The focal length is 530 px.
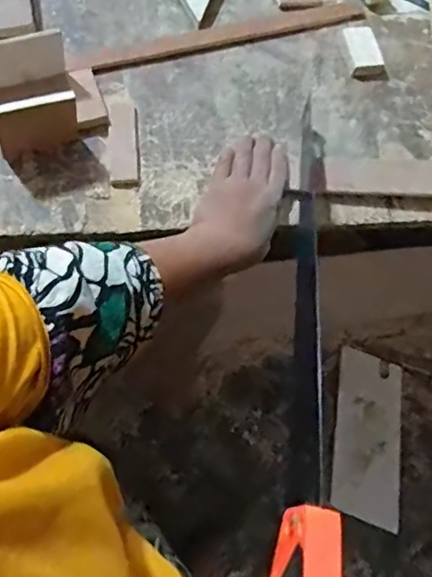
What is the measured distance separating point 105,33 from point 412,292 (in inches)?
43.93

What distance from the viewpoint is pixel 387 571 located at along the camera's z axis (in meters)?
1.335

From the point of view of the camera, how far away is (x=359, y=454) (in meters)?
1.387

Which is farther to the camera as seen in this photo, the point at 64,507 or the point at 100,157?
the point at 100,157

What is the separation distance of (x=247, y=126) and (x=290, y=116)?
54mm

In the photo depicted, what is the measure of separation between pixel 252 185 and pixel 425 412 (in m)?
1.038

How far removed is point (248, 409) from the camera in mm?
1348

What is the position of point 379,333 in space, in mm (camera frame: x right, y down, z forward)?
(402, 95, 1486)

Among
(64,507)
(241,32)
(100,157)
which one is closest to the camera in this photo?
(64,507)

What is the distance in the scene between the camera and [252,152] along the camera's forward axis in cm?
56.8

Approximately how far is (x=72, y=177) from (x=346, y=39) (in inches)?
15.22

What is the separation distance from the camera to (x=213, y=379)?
1.353m

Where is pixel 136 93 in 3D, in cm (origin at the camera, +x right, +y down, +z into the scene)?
(-9.1, -22.7, 58.2)

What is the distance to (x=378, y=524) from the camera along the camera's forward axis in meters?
1.355

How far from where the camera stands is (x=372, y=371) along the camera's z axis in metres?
1.441

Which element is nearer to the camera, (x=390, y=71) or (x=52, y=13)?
(x=52, y=13)

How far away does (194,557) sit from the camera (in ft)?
4.211

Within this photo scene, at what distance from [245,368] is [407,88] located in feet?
2.757

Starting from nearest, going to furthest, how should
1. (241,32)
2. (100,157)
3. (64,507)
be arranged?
(64,507)
(100,157)
(241,32)

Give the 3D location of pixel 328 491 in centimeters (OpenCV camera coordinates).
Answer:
(23.6, 43.8, 135.7)

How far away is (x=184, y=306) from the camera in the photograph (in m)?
1.330

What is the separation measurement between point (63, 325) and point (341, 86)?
1.554ft
